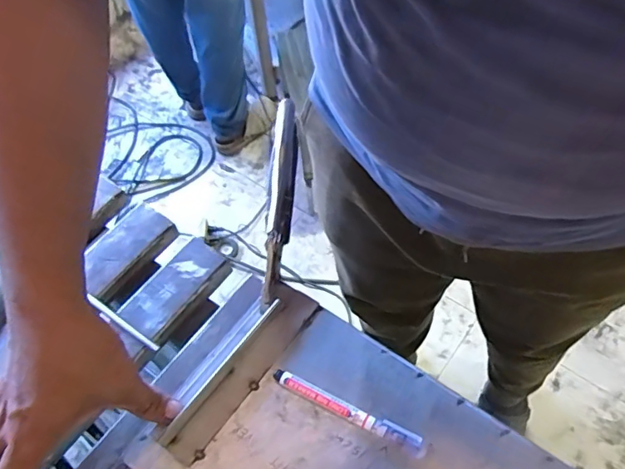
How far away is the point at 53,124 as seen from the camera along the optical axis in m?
0.358

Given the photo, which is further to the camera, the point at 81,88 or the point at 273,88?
the point at 273,88

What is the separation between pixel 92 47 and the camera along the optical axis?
1.217 ft

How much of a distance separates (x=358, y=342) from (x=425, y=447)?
0.102m

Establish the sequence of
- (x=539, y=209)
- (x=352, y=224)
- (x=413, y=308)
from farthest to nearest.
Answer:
(x=413, y=308), (x=352, y=224), (x=539, y=209)

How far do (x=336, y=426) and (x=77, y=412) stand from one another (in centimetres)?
19.4

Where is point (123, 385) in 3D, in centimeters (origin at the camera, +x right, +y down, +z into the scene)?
(-14.2, 11.4, 38.2)

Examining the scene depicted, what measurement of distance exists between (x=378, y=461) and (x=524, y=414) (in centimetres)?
91.6

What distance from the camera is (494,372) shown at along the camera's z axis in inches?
43.44

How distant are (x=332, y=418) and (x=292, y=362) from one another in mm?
60

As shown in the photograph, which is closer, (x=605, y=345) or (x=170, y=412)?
(x=170, y=412)

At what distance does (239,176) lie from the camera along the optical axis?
5.530ft

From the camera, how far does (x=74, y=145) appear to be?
370 mm

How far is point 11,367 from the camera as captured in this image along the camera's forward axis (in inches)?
14.00

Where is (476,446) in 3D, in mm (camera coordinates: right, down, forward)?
(128, 166, 388)

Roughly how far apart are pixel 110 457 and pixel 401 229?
0.355 meters

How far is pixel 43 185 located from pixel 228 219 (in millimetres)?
1230

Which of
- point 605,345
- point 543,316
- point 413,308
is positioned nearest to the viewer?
point 543,316

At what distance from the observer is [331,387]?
0.422 meters

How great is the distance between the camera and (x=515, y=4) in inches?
10.65

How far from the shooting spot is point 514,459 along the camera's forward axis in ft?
1.250

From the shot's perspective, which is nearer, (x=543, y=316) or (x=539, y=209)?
(x=539, y=209)

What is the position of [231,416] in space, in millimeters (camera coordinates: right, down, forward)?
(-66, 150, 414)
